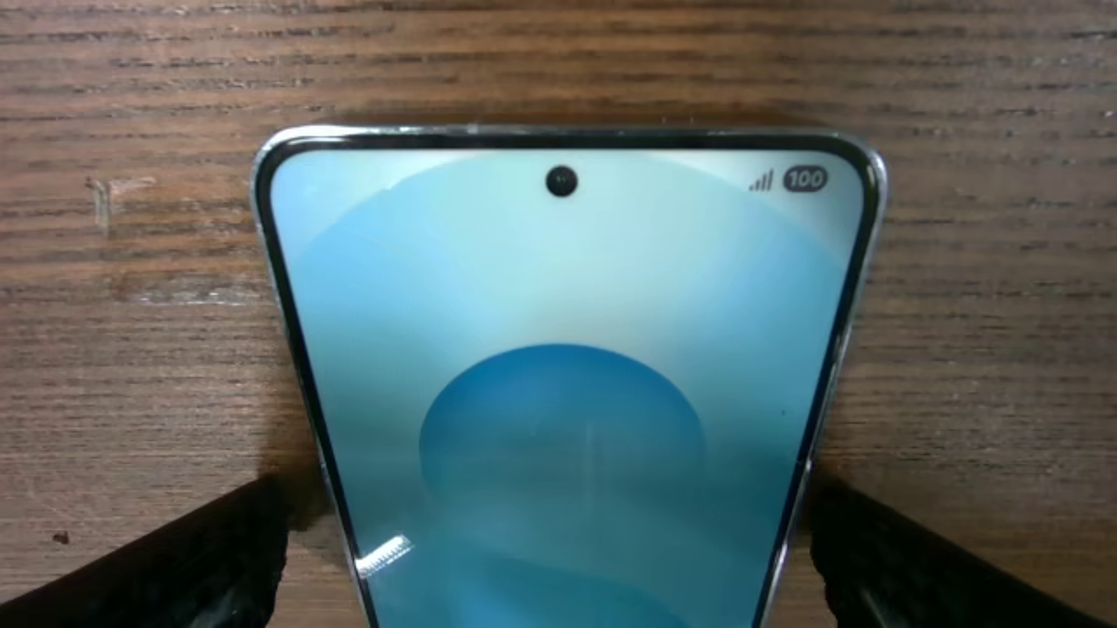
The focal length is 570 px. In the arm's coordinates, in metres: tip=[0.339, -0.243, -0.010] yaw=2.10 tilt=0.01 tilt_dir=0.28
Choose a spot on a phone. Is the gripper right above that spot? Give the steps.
Phone: pixel (568, 290)
Spot straight below the gripper: (553, 516)
Gap right in the picture ≈ 0.002 m
Gap up in the picture ≈ 0.045 m
Picture right, in the arm's axes = (cos(yaw), sin(yaw)) = (cos(2.10), sin(2.10)) = (-0.505, 0.863)
Picture up, in the arm's axes = (-sin(yaw), cos(yaw)) = (-0.863, -0.505)
Move = gap right * picture right + gap up * picture up = 0.002 * (-0.505, 0.863) + 0.045 * (-0.863, -0.505) = (-0.040, -0.021) m
Goal = tip + move = (0.339, -0.243) + (-0.040, -0.021) = (0.299, -0.264) m
Distance to move = sqrt((-0.040)^2 + (-0.021)^2) = 0.045 m
Lined up (within 0.02 m)? 0.045 >= 0.02, so no
